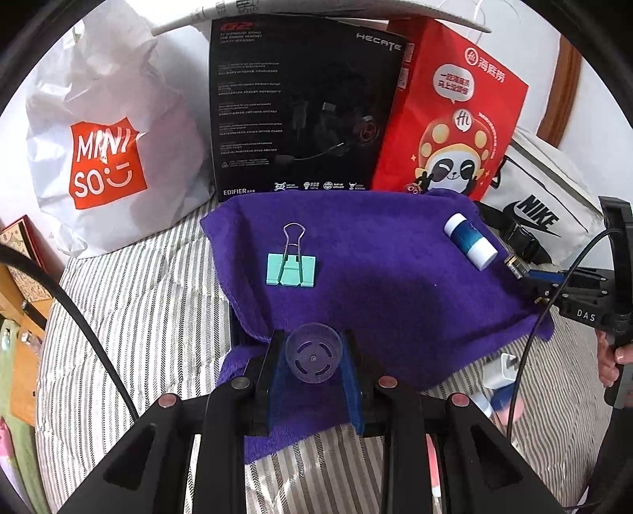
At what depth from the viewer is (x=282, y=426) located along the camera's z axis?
0.139 meters

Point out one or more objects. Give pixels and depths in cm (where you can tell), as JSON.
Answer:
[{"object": "teal binder clip", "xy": [291, 269], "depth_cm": 21.0}, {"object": "purple towel", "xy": [376, 285], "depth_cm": 22.5}, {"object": "small clear plastic cup", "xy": [314, 357]}, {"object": "Miniso bag", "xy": [103, 157]}, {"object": "red panda bag", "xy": [454, 126], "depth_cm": 23.7}, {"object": "white plug", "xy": [501, 369], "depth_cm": 15.3}]

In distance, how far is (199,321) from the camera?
0.188 meters

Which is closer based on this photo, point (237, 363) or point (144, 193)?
point (237, 363)

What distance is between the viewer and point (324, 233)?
26.1 cm

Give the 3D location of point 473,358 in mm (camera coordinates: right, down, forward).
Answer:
(149, 78, 178)

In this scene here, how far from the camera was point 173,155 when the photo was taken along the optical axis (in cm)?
18.7

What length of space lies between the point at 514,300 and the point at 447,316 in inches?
5.00

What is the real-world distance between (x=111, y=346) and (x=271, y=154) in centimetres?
26.2

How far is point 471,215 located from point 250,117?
12.50 inches

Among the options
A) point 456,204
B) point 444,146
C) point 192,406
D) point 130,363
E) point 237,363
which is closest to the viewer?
point 192,406

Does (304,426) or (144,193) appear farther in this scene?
(144,193)

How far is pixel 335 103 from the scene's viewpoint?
21.8cm

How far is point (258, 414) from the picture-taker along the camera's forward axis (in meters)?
0.064

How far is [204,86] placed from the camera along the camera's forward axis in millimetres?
174

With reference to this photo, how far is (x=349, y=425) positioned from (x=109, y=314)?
23.7 centimetres

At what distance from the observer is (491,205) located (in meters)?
0.347

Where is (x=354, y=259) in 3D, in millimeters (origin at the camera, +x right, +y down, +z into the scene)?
(43, -15, 243)
